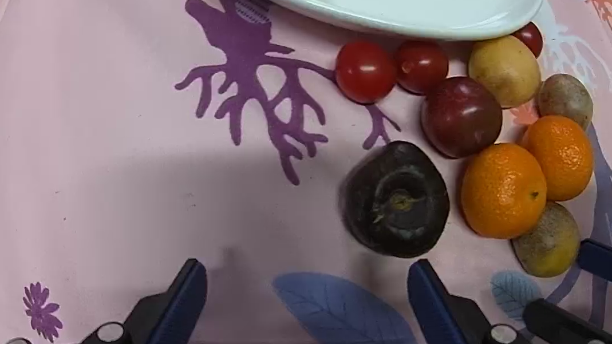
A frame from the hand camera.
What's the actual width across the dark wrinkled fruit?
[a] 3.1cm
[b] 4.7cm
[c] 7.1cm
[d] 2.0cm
b
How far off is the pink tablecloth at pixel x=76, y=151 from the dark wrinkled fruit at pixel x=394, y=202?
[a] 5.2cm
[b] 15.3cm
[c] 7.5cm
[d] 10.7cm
b
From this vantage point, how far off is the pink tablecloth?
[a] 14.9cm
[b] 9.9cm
a
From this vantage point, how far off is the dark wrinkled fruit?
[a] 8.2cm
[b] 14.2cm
b
